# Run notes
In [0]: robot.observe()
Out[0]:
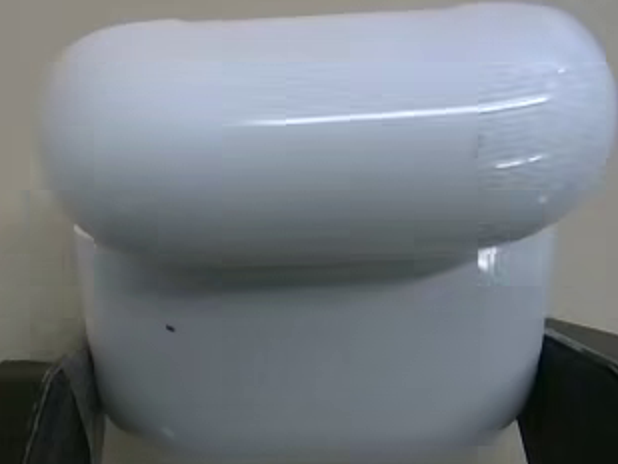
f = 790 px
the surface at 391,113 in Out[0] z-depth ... 6.6 cm
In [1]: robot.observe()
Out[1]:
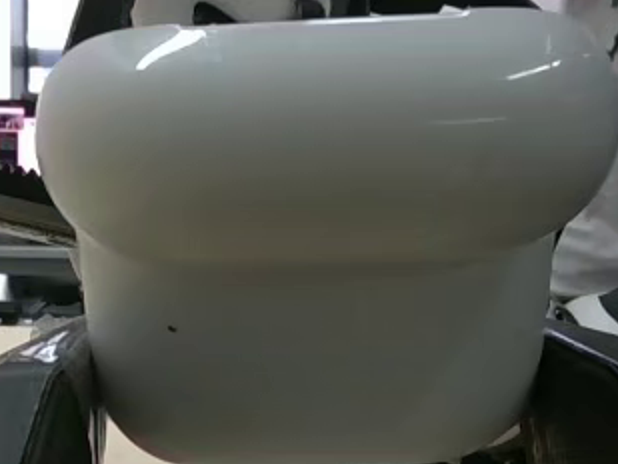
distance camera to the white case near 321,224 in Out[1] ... 7.3 cm
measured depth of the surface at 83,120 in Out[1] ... 7.0 cm
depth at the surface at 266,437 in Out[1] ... 8.8 cm
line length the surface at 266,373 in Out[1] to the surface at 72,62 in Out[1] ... 3.8 cm
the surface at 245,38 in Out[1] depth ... 7.3 cm
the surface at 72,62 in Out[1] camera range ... 7.2 cm
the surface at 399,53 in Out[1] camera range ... 7.3 cm
